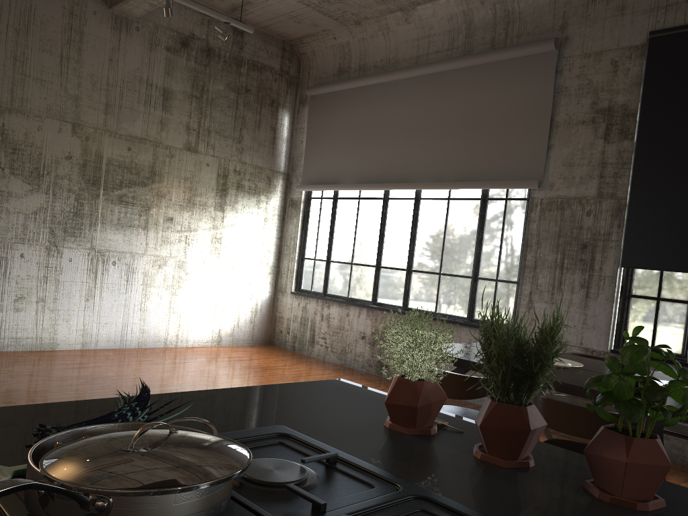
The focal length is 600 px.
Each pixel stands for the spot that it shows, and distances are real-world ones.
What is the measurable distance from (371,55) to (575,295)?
497cm

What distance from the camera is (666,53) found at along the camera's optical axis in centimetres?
621

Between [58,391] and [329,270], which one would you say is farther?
[329,270]

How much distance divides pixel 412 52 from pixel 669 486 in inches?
330

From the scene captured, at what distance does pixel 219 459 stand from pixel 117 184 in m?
8.38

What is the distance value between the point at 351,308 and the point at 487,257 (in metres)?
2.45

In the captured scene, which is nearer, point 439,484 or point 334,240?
point 439,484

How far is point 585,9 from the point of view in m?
6.85

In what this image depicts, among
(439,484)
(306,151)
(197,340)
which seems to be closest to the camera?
(439,484)

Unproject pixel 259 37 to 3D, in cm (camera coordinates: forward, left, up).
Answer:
(979, 140, 394)

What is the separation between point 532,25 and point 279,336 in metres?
6.23

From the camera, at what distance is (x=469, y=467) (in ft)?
3.74

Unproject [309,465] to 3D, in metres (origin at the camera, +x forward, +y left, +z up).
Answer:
(1.05, 0.06, -0.33)

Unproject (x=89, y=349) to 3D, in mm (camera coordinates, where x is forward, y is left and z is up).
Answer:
(8345, 3573, -1006)

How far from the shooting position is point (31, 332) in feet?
25.6

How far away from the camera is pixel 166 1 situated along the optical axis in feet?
21.3

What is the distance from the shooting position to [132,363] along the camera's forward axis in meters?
7.70

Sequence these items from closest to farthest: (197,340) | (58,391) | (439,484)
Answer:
(439,484)
(58,391)
(197,340)

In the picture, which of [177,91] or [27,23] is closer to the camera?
[27,23]

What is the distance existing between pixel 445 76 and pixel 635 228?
11.0ft

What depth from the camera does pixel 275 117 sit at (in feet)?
33.4

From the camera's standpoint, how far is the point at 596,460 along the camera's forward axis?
3.53 feet

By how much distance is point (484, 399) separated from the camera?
7.48m
